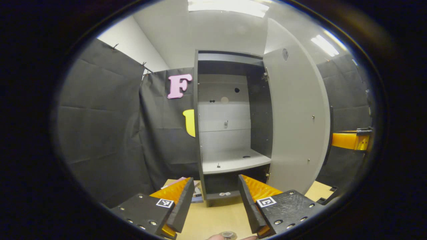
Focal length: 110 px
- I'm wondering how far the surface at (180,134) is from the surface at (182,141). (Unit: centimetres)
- approximately 4.9 centimetres
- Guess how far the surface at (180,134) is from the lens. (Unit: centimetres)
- approximately 57.8 centimetres
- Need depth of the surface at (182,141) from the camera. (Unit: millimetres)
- approximately 579 millimetres
